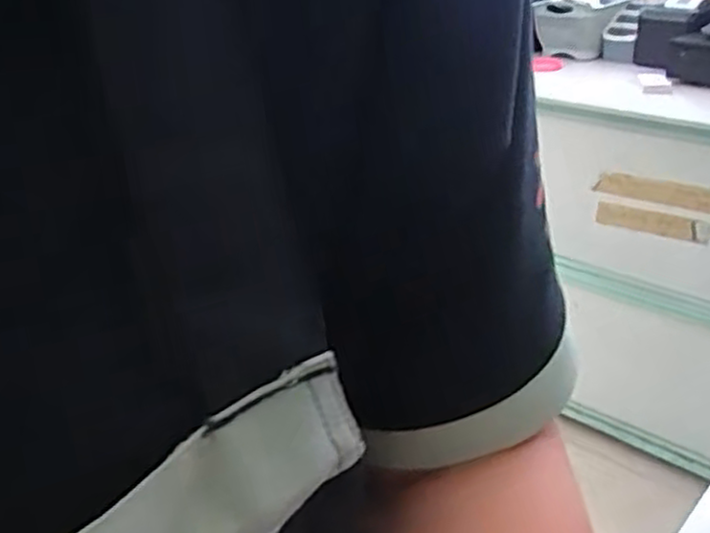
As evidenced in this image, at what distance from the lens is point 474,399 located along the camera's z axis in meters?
0.245

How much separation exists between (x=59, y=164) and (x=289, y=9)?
2.23 inches

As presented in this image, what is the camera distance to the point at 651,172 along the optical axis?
1.425m

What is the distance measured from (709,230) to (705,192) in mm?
70

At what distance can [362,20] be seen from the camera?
16.4 cm

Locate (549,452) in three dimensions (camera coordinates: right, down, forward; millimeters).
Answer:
(67, 64, 254)

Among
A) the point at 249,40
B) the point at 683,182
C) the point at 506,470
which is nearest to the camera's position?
the point at 249,40

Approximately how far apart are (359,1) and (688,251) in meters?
1.445

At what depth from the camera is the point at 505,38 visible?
0.187m

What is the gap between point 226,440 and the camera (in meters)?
0.147

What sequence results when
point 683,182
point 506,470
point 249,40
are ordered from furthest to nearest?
point 683,182, point 506,470, point 249,40

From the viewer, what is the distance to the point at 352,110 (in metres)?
0.164

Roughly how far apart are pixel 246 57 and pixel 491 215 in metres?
0.094

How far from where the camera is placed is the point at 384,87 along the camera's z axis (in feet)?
0.550

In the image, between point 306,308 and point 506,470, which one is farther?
point 506,470

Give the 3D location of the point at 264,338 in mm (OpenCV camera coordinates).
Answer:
(-17, 14, 150)

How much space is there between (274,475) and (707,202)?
130.6 cm

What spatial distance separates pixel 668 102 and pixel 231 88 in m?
1.398

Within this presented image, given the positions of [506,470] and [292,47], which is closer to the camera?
[292,47]

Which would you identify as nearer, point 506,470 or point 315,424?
point 315,424

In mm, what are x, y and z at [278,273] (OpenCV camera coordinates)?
(-15, 1, 151)

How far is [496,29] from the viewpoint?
0.607 feet

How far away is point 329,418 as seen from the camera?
0.541 ft
